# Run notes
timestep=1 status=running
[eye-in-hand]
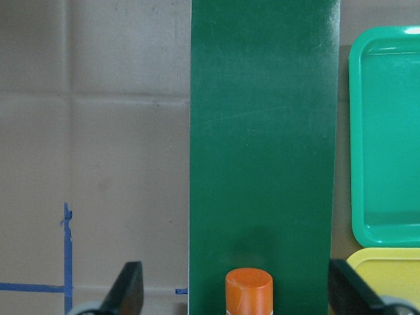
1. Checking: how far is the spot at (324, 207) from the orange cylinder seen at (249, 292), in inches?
5 in
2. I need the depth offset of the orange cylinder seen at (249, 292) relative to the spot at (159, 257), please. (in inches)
-4 in
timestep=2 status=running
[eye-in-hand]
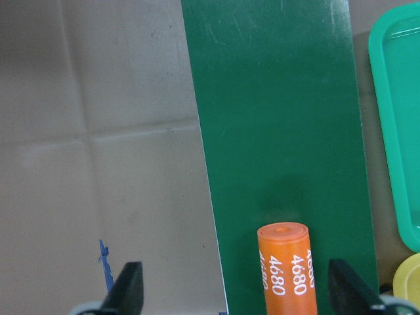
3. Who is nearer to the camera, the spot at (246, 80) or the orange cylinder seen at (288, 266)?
The orange cylinder seen at (288, 266)
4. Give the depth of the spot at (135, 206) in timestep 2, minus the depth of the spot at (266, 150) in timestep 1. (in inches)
3 in
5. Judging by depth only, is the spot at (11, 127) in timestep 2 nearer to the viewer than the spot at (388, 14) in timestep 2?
No
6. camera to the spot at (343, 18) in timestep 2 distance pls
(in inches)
11 in
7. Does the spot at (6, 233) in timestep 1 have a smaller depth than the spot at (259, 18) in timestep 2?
No
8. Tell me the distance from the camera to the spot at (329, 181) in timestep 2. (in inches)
11 in
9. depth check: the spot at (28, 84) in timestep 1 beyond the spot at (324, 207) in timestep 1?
Yes
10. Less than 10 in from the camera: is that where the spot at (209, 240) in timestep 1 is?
No
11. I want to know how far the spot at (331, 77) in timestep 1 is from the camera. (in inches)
12 in
